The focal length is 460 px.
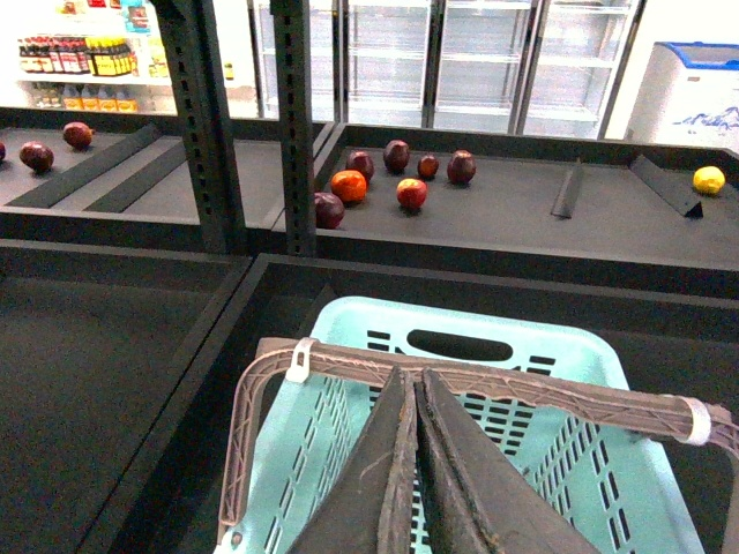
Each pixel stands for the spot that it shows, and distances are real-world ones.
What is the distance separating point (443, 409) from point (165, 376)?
56.0cm

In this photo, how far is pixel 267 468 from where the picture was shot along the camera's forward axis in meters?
0.316

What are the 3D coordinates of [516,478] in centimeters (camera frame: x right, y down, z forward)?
(2.2, 2.9, 6.7)

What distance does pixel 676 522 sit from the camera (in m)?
0.289

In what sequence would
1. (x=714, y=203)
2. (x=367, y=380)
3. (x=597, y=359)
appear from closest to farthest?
(x=367, y=380) → (x=597, y=359) → (x=714, y=203)

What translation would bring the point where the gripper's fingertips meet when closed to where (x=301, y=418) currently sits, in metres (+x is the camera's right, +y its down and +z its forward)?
(-0.064, 0.090, 0.275)

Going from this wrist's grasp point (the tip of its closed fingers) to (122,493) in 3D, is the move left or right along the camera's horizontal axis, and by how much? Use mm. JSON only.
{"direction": "left", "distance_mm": 245}

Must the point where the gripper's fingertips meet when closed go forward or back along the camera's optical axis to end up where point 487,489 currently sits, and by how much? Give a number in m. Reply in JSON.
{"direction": "back", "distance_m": 0.037}

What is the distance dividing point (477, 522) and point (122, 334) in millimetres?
785

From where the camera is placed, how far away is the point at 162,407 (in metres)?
0.527

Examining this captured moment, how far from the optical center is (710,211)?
1173mm

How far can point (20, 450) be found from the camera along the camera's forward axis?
547 millimetres

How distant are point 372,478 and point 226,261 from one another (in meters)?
0.776

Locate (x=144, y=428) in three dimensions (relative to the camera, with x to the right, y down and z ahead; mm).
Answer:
(-245, 160, 501)

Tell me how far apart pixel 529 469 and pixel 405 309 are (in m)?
0.243

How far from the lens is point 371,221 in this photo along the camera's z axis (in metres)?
1.088

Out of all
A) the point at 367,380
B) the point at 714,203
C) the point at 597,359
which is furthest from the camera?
the point at 714,203

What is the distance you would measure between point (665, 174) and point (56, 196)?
160.9cm

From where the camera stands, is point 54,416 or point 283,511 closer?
point 283,511

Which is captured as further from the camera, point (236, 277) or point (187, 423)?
point (236, 277)

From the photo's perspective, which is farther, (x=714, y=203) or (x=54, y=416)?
(x=714, y=203)

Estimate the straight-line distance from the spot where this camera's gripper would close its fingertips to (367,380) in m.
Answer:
0.155

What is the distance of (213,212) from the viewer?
2.542ft

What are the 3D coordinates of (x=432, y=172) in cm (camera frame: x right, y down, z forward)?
(18.1, -31.3, 131.2)

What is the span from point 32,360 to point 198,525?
40.5cm

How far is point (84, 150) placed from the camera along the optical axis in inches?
56.18

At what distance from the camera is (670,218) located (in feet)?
3.727
